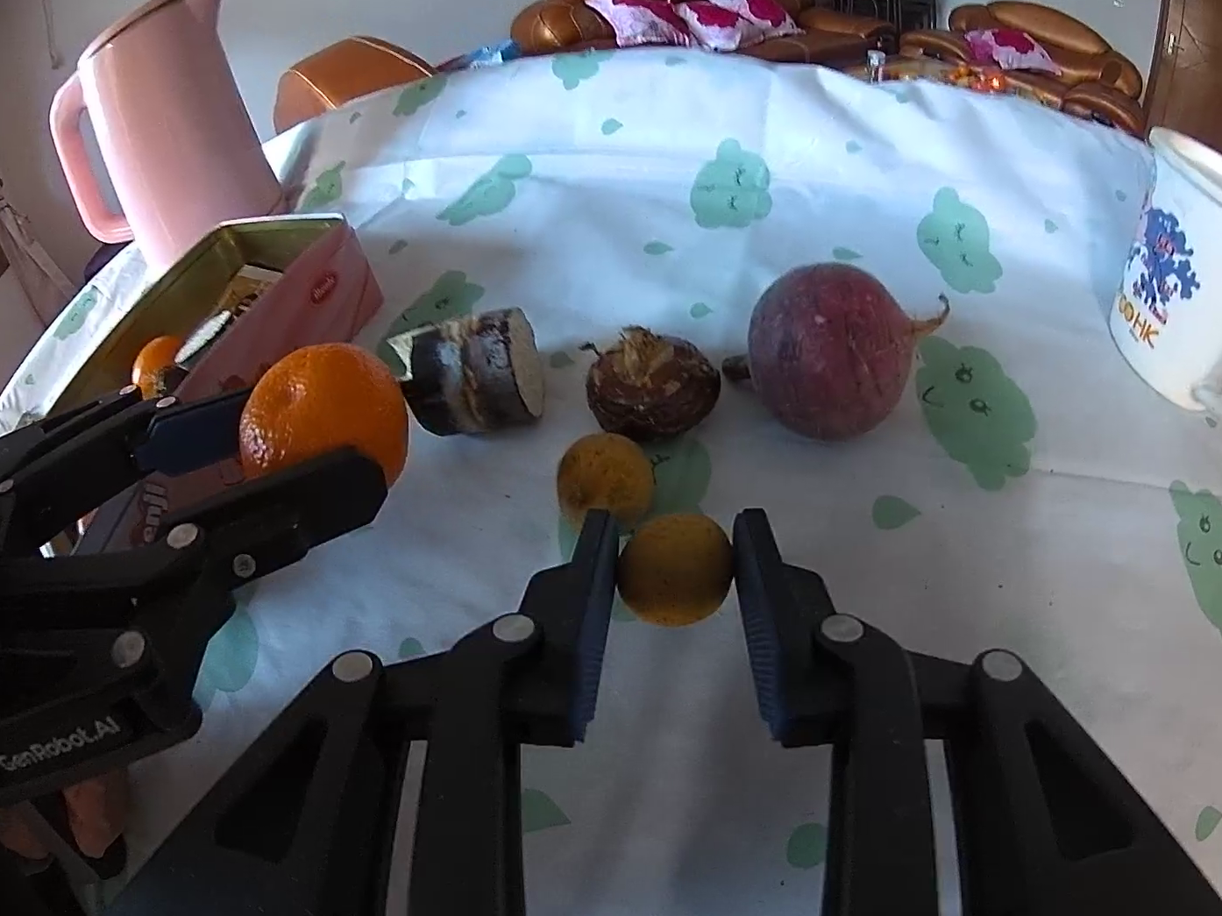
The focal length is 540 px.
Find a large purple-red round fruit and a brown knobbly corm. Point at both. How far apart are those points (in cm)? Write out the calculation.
Large purple-red round fruit: at (829, 363), depth ≈ 13.4 cm
Brown knobbly corm: at (654, 395), depth ≈ 15.3 cm
Offset in the image plane ≈ 4.6 cm
Depth offset = 15.3 − 13.4 = 1.9 cm
Distance = √(offset in the image plane² + depth offset²) = √(4.6² + 1.9²) = 5.0 cm
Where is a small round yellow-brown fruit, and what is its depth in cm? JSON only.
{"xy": [676, 571], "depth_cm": 10.7}
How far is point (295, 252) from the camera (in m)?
0.237
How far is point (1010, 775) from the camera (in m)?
0.043
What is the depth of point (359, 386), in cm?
10.9
